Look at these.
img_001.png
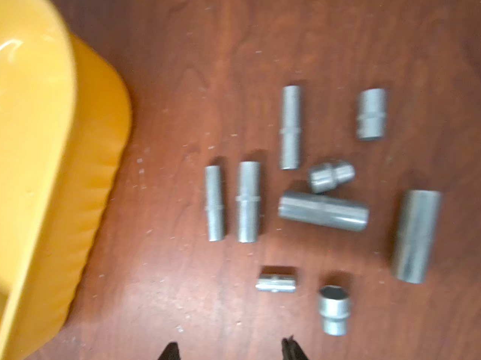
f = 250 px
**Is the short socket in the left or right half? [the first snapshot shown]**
right

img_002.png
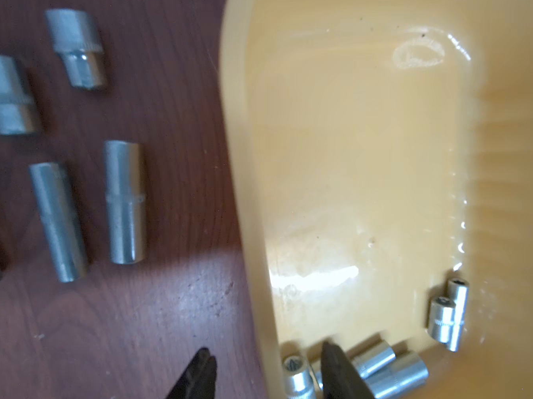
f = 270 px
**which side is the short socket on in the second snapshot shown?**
left

